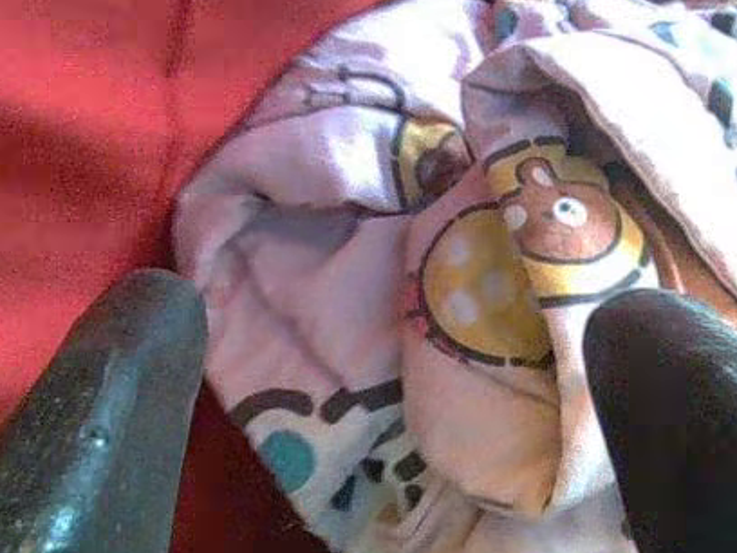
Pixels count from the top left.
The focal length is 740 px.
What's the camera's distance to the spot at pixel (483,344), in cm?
Roughly 26.8cm.
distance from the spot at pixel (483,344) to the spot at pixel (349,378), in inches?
I get 2.5in.
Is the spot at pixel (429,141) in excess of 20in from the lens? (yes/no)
No
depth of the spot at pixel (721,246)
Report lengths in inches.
It's 10.3in away.
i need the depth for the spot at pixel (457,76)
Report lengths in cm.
34.9cm or so.
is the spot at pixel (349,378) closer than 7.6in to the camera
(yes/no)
No
